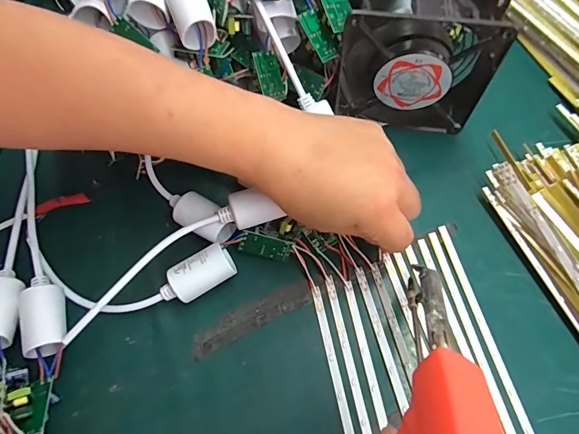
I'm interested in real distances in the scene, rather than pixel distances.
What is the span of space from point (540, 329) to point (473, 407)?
0.17m

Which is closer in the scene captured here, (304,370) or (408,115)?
(304,370)

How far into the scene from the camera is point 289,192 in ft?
0.78

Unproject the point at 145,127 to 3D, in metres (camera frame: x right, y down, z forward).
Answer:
(-0.083, -0.052, 0.234)

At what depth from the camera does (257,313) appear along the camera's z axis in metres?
0.30

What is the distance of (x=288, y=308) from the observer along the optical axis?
30.0 cm

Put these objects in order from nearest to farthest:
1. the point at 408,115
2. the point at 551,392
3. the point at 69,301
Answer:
the point at 551,392 → the point at 69,301 → the point at 408,115

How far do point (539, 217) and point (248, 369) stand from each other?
245mm

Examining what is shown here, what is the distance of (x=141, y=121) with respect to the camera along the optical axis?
0.760 feet

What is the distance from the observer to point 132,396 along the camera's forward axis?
0.28m

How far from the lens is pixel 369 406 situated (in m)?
0.27

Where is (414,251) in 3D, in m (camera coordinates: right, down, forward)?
(0.100, 0.028, 0.314)

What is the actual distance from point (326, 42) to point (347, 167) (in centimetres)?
11.9

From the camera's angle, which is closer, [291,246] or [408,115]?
[291,246]

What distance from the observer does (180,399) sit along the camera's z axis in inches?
10.96

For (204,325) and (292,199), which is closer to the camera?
(292,199)

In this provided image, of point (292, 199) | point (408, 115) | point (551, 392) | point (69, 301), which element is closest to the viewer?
point (292, 199)

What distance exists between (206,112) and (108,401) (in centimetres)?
20.5

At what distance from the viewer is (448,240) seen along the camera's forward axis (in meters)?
0.32

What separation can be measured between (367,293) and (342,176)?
108 millimetres

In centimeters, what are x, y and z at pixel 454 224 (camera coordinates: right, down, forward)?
(13.8, 0.6, 32.6)

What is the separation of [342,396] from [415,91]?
241 mm

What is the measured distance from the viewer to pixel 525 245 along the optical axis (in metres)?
0.31
